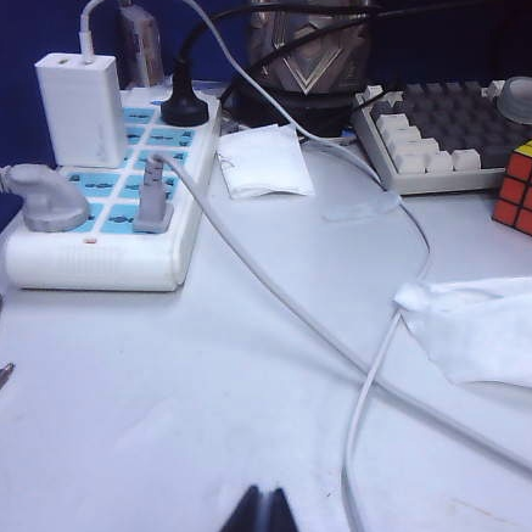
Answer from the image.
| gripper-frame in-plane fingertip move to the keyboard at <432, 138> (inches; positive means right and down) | [3.9, 1.7] |
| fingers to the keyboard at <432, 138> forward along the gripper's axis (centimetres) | 39.3 |
